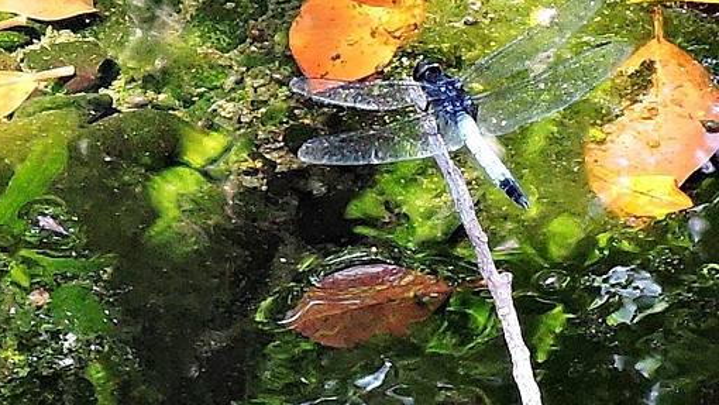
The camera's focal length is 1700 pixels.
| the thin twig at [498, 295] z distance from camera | 357 mm |
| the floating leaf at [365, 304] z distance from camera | 390 mm |
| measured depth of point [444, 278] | 395 mm |
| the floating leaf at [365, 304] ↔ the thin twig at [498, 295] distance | 43 mm |
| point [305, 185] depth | 420 mm |
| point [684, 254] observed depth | 393 mm |
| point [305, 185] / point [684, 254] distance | 93 mm |
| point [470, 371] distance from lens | 377 mm |
